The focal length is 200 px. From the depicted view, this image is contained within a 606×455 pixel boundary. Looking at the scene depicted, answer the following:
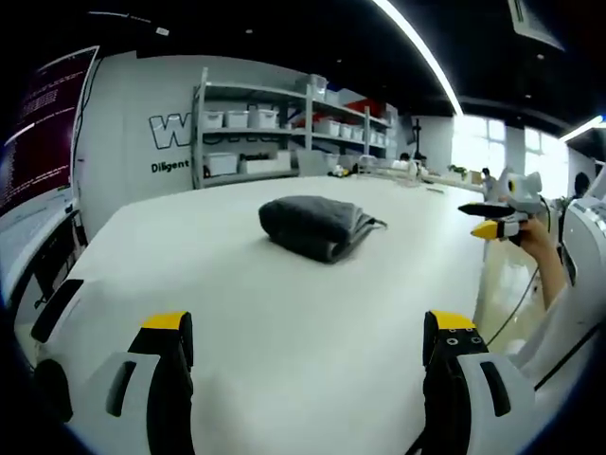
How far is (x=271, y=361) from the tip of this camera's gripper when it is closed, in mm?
63

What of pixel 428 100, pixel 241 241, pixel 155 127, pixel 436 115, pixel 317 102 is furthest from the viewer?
pixel 436 115

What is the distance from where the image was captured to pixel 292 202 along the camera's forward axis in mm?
328

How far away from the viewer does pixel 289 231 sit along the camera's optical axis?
1.074ft

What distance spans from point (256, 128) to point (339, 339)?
2478mm

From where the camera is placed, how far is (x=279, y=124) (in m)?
2.99

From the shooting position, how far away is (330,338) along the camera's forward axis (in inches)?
6.22

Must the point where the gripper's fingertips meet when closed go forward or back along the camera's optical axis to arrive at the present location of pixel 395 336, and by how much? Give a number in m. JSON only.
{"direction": "forward", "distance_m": 0.029}

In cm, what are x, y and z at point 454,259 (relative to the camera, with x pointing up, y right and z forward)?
(-5.6, 25.7, 28.2)

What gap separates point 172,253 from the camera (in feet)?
0.97

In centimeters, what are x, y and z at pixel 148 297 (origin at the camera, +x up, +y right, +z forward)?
(-8.7, -20.0, 18.2)

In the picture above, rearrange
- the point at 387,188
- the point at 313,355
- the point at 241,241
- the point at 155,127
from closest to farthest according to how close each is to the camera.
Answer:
1. the point at 313,355
2. the point at 241,241
3. the point at 387,188
4. the point at 155,127

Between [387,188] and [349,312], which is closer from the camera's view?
[349,312]

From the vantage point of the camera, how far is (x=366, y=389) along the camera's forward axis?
106mm

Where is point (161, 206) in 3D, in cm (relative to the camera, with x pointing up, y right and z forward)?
(8.6, -59.2, 65.6)

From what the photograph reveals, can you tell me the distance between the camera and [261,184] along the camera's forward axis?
1083 millimetres

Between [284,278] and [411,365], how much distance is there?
0.18 metres

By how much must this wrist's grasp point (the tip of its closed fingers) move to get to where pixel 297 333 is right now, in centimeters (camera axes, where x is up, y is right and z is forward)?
(-4.5, -0.6, 4.1)

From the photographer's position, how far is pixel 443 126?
4.46 metres

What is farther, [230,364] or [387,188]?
[387,188]

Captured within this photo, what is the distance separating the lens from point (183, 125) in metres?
2.02

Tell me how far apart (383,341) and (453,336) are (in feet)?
0.31

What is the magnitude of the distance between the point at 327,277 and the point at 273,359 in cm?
13.6

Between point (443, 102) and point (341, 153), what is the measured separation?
11.773 ft

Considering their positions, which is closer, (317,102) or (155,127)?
(155,127)

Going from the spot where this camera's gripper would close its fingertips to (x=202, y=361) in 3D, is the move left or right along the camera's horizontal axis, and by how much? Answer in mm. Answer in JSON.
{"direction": "left", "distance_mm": 84}

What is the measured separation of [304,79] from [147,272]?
3401 millimetres
